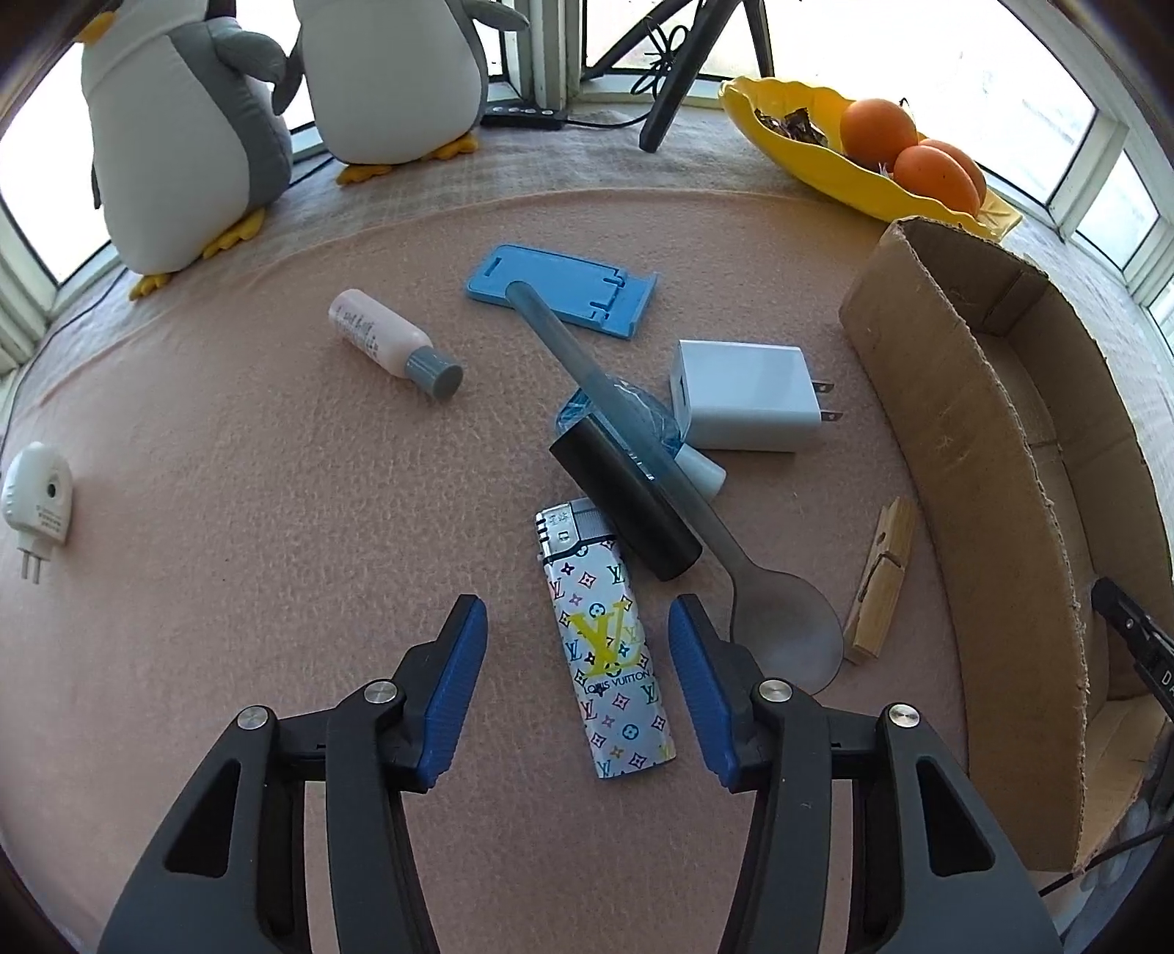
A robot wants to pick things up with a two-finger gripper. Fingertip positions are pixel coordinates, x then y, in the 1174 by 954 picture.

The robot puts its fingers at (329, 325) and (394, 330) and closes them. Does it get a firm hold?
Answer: No

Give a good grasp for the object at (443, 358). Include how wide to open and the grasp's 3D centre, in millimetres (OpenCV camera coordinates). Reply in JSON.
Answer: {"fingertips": [[355, 386], [430, 318]], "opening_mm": 41, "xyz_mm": [-73, -54, 161]}

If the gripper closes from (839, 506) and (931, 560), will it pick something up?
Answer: No

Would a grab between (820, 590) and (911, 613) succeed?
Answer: Yes

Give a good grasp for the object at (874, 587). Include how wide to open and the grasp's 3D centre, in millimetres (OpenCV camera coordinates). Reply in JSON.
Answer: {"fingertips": [[839, 553], [911, 598]], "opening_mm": 35, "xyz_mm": [102, 30, 128]}

